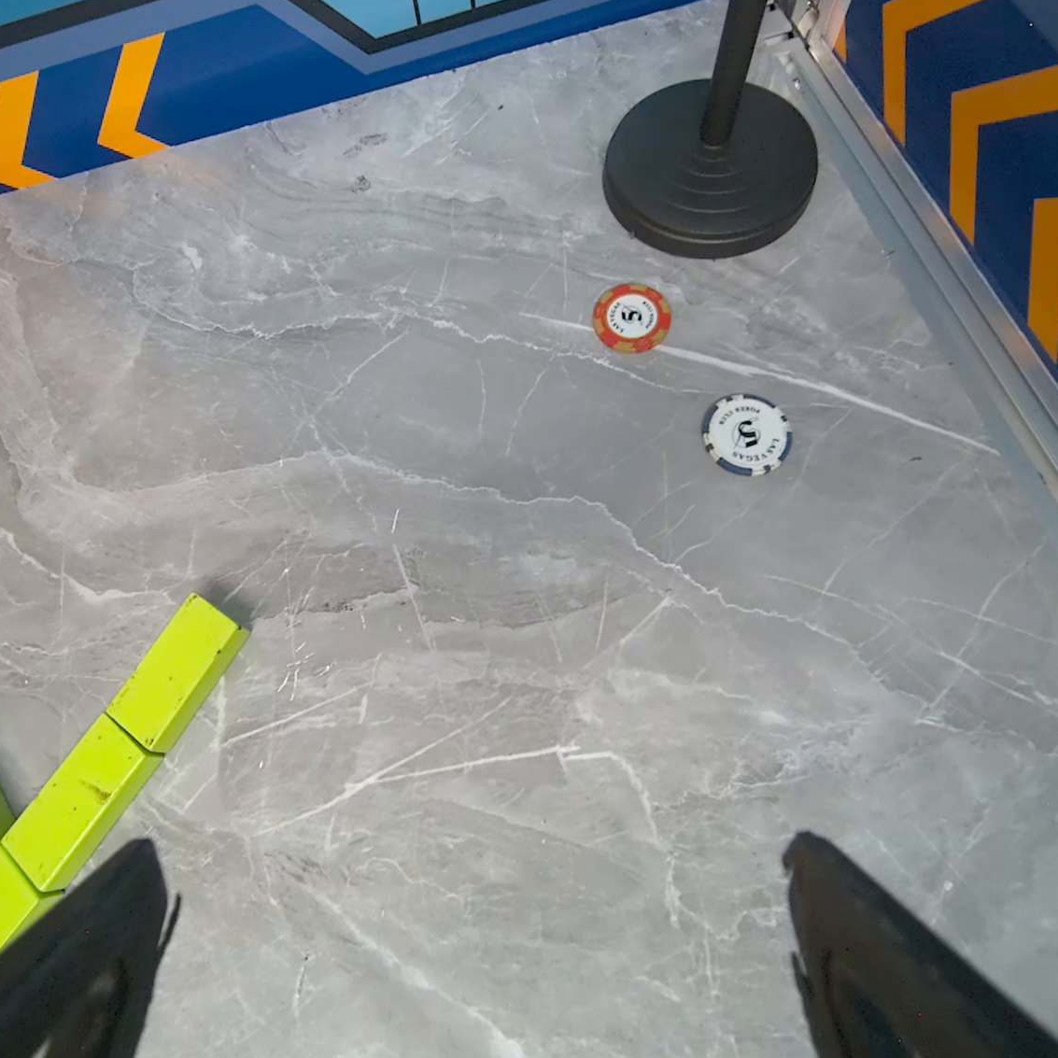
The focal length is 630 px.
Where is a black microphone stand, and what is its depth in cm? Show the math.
Location: (709, 172)
Edge pixels: (679, 83), (813, 188)
Apparent span = √((813 - 679)² + (188 - 83)²) = 170 px
True span ≈ 10.1 cm
Depth = focal length · true span / apparent span = 630 · 10.1 / 170 = 37.4 cm
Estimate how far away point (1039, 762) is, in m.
0.239
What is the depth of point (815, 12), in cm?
44.0
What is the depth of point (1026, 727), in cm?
24.4
